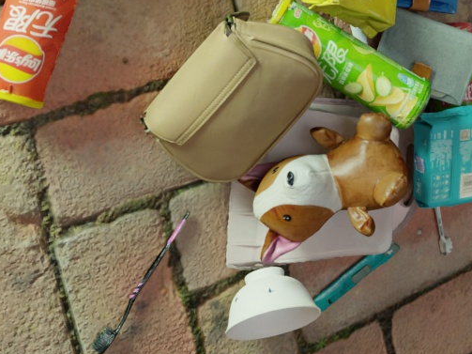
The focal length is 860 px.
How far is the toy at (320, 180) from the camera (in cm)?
101.3
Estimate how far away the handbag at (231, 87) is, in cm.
98.9
